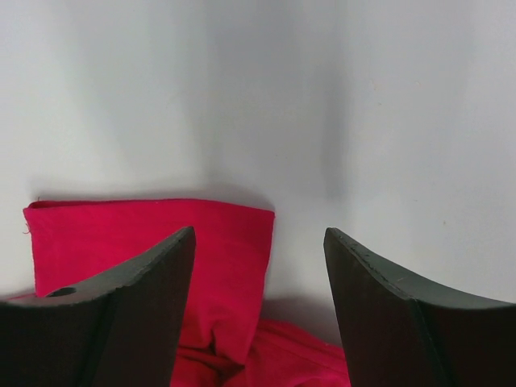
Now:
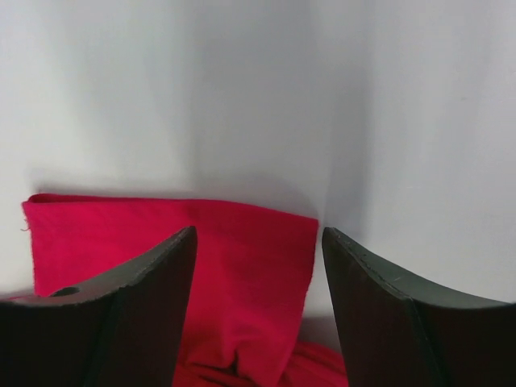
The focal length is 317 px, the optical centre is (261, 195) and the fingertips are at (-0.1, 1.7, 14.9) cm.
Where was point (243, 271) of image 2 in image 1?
[211, 257]
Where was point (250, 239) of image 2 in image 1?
[217, 230]
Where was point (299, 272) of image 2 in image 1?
[259, 258]
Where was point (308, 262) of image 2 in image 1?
[266, 248]
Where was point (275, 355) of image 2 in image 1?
[243, 331]
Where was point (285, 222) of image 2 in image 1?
[245, 214]
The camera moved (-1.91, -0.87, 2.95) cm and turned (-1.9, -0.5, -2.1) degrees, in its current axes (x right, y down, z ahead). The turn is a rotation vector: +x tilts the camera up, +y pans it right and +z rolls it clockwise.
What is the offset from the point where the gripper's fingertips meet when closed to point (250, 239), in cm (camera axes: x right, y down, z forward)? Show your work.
In image 1: (217, 230)
Lens distortion: small
Corrected for the turn = (217, 230) rotated by (1.9, 0.5, 2.1) degrees = (219, 218)
Disparity in x = 219 − 250 = -31 px
Pixels from centre = 219 − 261 = -42 px
Depth = (focal length × move right − pixels from centre × move ahead) ÷ disparity = (317 × (-1.91) − (-42) × 2.95) ÷ (-31) = (-605.47 − (-123.9)) ÷ (-31) = -481.57 ÷ (-31) = 15.5 cm
Right of the camera = (x − centre x) × depth ÷ focal length = (250 − 261) × 15.5 ÷ 317 = -0.5 cm
Down from the camera = (y − centre y) × depth ÷ focal length = (239 − 195) × 15.5 ÷ 317 = 2.2 cm
Offset = (right, down, depth) − fingertips = (-0.5, 2.2, 15.5) − (-0.1, 1.7, 14.9) = (-0.4, 0.5, 0.6) cm
Would the fingertips close on that exact spot? yes
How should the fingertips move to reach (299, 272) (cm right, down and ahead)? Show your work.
In image 1: (259, 258)
Lens distortion: small
Corrected for the turn = (259, 258) rotated by (1.9, 0.5, 2.1) degrees = (260, 247)
Disparity in x = 260 − 299 = -39 px
Pixels from centre = 260 − 261 = -1 px
Depth = (focal length × move right − pixels from centre × move ahead) ÷ disparity = (317 × (-1.91) − (-1) × 2.95) ÷ (-39) = (-605.47 − (-2.95)) ÷ (-39) = -602.52 ÷ (-39) = 15.4 cm
Right of the camera = (x − centre x) × depth ÷ focal length = (299 − 261) × 15.4 ÷ 317 = 1.8 cm
Down from the camera = (y − centre y) × depth ÷ focal length = (272 − 195) × 15.4 ÷ 317 = 3.7 cm
Offset = (right, down, depth) − fingertips = (1.8, 3.7, 15.4) − (-0.1, 1.7, 14.9) = (1.9, 2.0, 0.5) cm
Would the fingertips close on that exact spot? maybe
